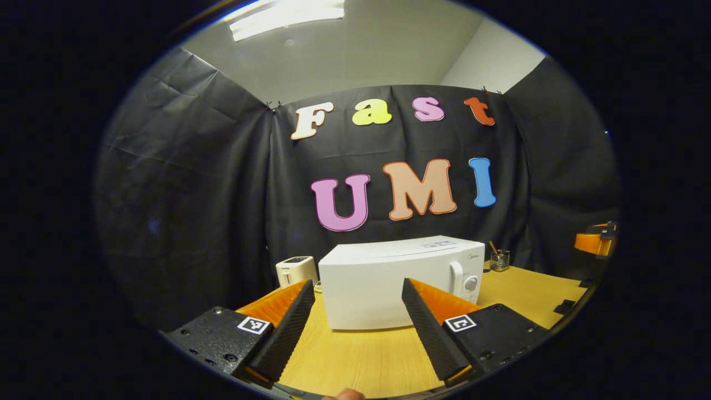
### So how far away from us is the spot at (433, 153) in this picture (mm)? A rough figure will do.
810

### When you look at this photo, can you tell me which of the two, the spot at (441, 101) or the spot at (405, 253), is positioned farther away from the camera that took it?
spot at (441, 101)

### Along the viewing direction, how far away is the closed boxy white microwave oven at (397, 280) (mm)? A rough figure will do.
337

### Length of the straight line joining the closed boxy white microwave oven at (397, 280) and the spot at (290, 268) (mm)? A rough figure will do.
467

